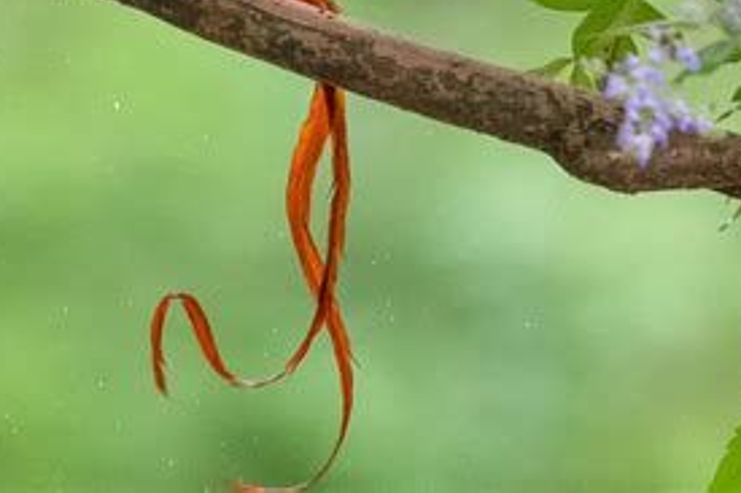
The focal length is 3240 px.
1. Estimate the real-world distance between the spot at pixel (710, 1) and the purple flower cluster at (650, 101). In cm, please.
3.5
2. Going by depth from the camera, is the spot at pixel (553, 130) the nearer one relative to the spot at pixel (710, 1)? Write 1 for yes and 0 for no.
0
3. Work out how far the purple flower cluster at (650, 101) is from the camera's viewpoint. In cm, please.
94.0
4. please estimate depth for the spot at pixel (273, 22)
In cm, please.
120.6
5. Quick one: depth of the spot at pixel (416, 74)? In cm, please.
120.3
